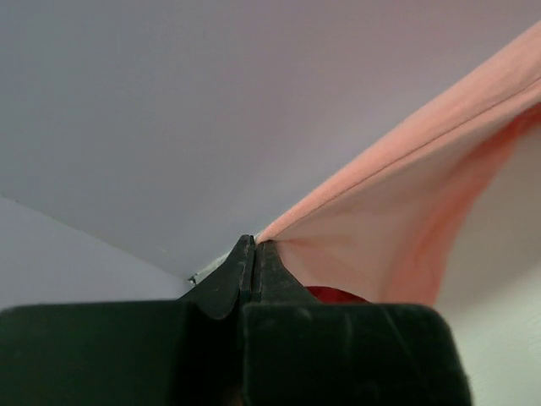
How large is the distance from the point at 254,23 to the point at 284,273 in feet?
1.219

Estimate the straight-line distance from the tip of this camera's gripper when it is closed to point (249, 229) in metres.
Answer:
0.511

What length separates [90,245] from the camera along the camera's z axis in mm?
525

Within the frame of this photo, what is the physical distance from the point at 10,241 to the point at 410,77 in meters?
0.607

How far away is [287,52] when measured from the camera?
16.69 inches

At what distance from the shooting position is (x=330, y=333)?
0.106 ft

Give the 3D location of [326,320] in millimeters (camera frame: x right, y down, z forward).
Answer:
(5, 11, 33)

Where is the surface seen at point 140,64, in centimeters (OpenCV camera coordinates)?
(-15.2, -16.5, 37.8)

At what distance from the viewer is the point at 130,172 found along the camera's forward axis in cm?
47.5

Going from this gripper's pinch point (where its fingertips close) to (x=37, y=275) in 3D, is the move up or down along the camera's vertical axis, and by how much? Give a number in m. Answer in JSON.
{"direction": "down", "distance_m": 0.070}

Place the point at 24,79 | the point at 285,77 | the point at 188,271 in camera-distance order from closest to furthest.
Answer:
the point at 24,79, the point at 285,77, the point at 188,271

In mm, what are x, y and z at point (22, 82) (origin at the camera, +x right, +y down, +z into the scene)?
(-270, -135, 353)

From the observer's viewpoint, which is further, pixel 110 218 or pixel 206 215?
pixel 206 215

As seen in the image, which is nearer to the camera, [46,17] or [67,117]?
[46,17]

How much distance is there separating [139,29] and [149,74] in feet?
0.162

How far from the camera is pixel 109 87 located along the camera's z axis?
0.384m

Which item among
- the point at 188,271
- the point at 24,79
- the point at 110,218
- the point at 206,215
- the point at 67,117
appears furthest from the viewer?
the point at 188,271

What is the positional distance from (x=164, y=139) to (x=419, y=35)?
389 millimetres

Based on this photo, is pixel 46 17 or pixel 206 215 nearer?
pixel 46 17

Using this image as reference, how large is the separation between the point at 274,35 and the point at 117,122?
0.225 metres

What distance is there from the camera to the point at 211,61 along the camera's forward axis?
1.316 feet

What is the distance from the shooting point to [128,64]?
37.4 centimetres

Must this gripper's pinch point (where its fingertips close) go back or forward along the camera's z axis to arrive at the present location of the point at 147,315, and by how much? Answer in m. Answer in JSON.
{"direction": "back", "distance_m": 0.116}

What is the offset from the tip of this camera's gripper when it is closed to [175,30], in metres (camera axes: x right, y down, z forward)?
(-0.102, -0.214, 0.215)

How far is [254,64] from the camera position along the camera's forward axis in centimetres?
42.2

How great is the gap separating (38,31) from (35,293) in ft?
0.975

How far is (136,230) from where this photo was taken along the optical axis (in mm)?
561
